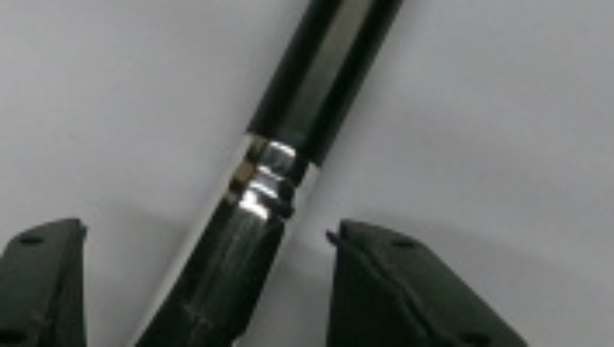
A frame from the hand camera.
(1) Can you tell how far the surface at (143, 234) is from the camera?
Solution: 4.5 inches
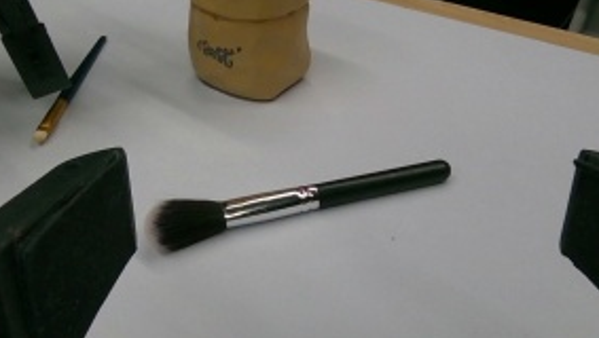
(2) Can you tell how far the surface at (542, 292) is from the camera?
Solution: 7.5 inches
